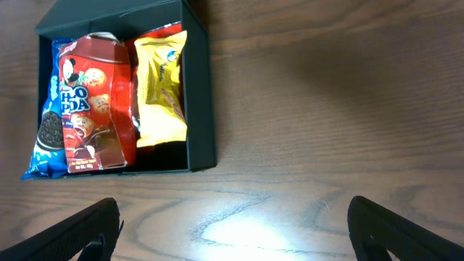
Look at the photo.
Q: Please say if the yellow packet located at column 163, row 126 is on the left or right of the tool.
A: left
Q: Please say if the blue Oreo pack located at column 47, row 165 is on the left or right of the tool.
A: left
Q: If the end effector travels 80 mm straight along where it's pointed, does it stop short of the blue Oreo pack located at column 47, row 165?
A: Yes.
Q: How far is it, along the gripper's heading, from the fingertips to the yellow packet located at column 163, row 126? Answer in millimetres.
A: 132
